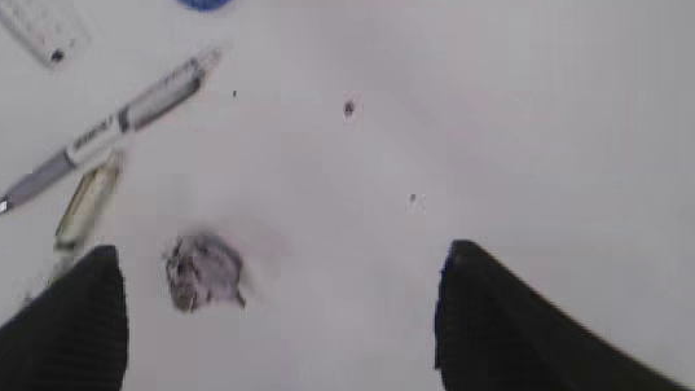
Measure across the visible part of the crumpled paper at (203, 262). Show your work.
Physical span ≈ 3.9 cm
Opposite edges: (200, 230), (208, 305)
Apparent span = √((208 - 200)² + (305 - 230)²) = 75 px
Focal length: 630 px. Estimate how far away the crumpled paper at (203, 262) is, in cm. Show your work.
Distance = focal length · physical span / apparent span = 630 · 3.9 / 75 = 32.8 cm
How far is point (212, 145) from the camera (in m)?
0.34
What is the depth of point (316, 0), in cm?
32.5
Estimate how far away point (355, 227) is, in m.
0.34
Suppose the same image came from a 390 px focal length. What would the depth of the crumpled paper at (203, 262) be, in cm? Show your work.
Distance = focal length · physical span / apparent span = 390 · 3.9 / 75 = 20.3 cm
